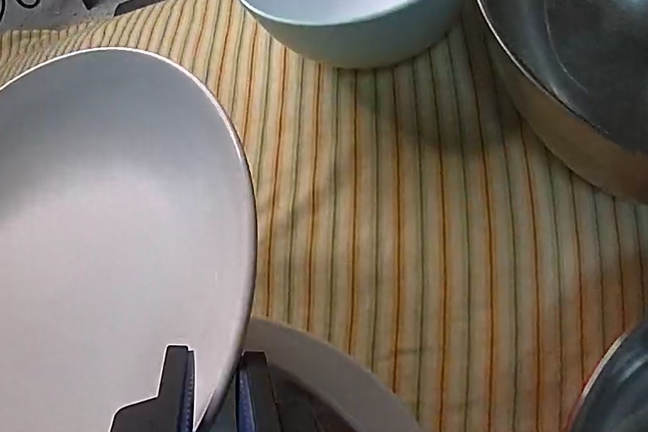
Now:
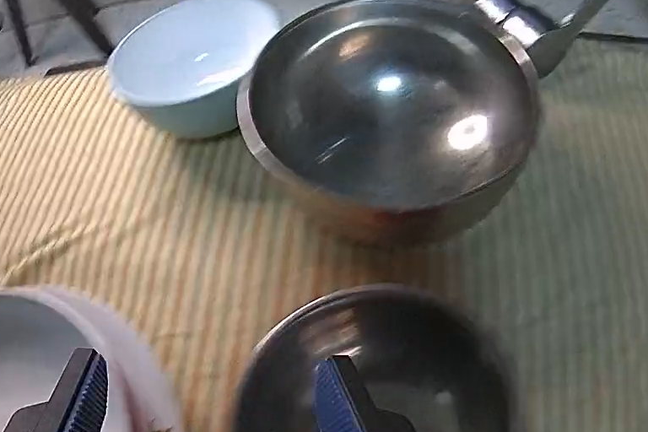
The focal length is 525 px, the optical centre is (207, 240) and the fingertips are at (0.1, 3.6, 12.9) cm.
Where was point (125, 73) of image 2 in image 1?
out of view
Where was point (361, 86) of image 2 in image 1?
out of view
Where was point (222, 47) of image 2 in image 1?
out of view
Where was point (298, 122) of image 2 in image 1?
[543, 39]
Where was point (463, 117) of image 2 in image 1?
out of view
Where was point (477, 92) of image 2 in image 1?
out of view
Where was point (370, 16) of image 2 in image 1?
out of view
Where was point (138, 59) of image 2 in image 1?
out of view
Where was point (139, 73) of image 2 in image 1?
out of view
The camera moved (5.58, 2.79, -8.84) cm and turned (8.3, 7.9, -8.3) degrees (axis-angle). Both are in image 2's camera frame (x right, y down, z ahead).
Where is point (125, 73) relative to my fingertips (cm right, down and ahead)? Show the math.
Same point in image 1: out of view, so can't triangulate
Depth by eye ≈ 31.4 cm
Right of the camera ≈ -5.1 cm
Down from the camera ≈ -10.4 cm
Offset = (right, down, depth) - fingertips = (-5.1, -10.4, 31.4) - (0.1, 3.6, 12.9) = (-5.2, -14.0, 18.5) cm
If I closed now, would that point be between the fingertips? no
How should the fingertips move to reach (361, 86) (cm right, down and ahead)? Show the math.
Same point in image 1: out of view, so can't triangulate
Depth by eye ≈ 26.2 cm
Right of the camera ≈ 8.2 cm
Down from the camera ≈ -8.2 cm
Offset = (right, down, depth) - fingertips = (8.2, -8.2, 26.2) - (0.1, 3.6, 12.9) = (8.1, -11.8, 13.3) cm
If I closed now, would that point be between the fingertips? no
